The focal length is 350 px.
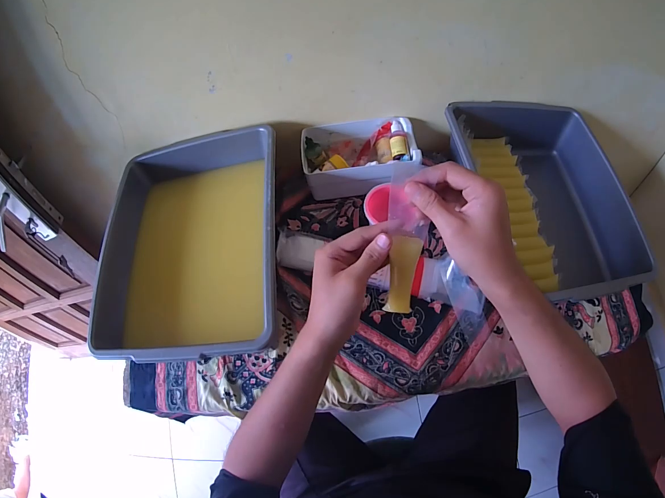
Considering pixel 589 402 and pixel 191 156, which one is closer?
pixel 589 402

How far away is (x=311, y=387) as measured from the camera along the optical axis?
0.35 meters

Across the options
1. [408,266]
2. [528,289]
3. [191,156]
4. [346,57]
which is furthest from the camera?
[191,156]

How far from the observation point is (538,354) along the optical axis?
287 mm

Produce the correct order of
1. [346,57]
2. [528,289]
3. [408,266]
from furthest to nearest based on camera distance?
[346,57]
[408,266]
[528,289]

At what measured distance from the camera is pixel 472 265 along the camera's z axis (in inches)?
10.85

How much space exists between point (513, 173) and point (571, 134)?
0.636ft

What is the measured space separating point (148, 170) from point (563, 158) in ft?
2.79

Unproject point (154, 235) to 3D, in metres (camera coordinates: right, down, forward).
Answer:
(-0.320, -0.027, 0.567)

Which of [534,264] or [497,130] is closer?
[534,264]

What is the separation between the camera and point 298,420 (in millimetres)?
349

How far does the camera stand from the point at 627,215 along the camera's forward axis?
1.489 feet

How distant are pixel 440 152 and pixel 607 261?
39.8 cm

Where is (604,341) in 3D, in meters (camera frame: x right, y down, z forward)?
(0.470, 0.159, 0.457)

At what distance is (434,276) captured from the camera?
525 millimetres

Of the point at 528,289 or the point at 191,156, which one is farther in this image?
the point at 191,156

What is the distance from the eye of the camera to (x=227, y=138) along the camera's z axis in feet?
1.89

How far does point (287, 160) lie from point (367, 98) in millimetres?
198

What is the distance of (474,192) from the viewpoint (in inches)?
10.53

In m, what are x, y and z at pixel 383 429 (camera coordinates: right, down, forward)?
(0.154, 0.579, 1.007)

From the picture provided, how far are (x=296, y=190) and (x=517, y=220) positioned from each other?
0.40m

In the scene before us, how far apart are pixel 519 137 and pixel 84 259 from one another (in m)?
1.01

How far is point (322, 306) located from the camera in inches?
12.94
